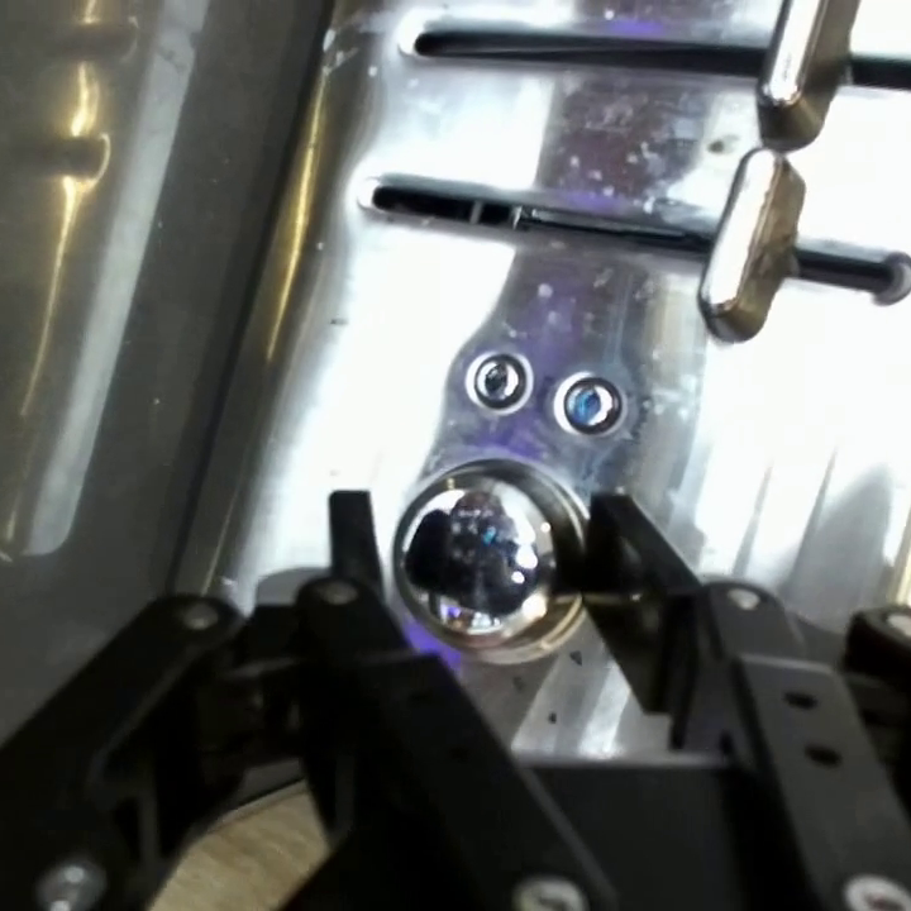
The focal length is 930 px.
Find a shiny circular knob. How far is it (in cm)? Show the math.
Pixel: (490, 533)
Opposite edges: (489, 462), (489, 659)
Apparent span = 659 - 462 = 197 px
Real span ≈ 4.0 cm
Depth = focal length · real span / apparent span = 930 · 4.0 / 197 = 18.9 cm
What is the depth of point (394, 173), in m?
0.21
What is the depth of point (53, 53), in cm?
19.8
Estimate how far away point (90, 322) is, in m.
0.22
